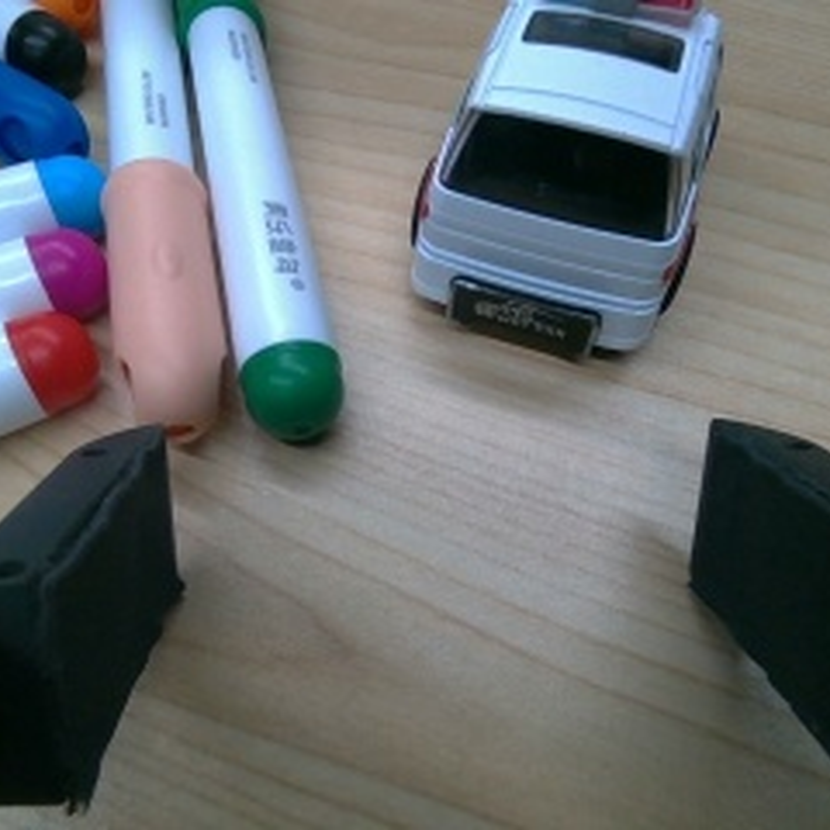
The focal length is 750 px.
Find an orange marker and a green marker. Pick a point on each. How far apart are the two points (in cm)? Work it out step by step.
Orange marker: at (167, 337), depth ≈ 10.5 cm
Green marker: at (292, 382), depth ≈ 10.3 cm
Gap in the image plane ≈ 1.9 cm
Depth gap = 10.5 - 10.3 = 0.2 cm
Total distance = √(gap in the image plane² + depth gap²) = √(1.9² + 0.2²) = 1.9 cm
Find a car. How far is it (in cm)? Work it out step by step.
Pixel: (561, 181)
Edges: (447, 133), (695, 195)
Apparent size = √((695 - 447)² + (195 - 133)²) = 256 px
Real size ≈ 3.6 cm
Distance = focal length × real size / apparent size = 750 × 3.6 / 256 = 10.5 cm
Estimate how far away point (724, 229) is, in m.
0.14
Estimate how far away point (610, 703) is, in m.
0.10
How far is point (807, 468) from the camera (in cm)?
7.5
